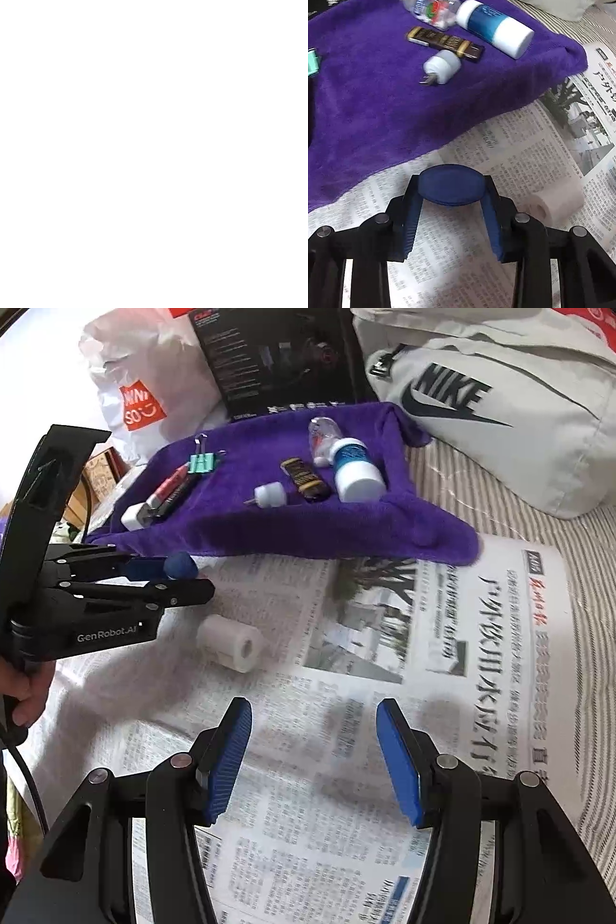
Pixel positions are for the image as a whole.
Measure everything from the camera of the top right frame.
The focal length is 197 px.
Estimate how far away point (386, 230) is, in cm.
7.2
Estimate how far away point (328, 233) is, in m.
0.06
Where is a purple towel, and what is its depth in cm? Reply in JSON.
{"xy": [377, 101], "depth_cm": 15.8}
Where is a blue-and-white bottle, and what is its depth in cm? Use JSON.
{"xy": [494, 28], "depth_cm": 16.6}
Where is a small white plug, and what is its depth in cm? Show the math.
Location: (441, 67)
Edges: (424, 83), (455, 54)
Size in the image = sqrt((455 - 424)^2 + (83 - 54)^2) = 42 px
Physical size ≈ 3.5 cm
Distance = focal length * physical size / size in the image = 197 * 3.5 / 42 = 16.4 cm
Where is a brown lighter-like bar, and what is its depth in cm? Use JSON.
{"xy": [444, 41], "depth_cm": 17.8}
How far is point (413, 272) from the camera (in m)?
0.11
